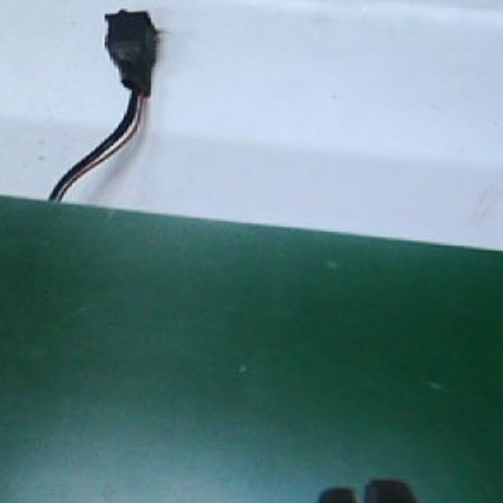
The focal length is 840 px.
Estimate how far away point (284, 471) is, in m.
0.26
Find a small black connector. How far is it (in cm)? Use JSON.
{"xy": [131, 33], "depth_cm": 39.3}
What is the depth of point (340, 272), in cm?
28.5
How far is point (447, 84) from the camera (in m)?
0.39
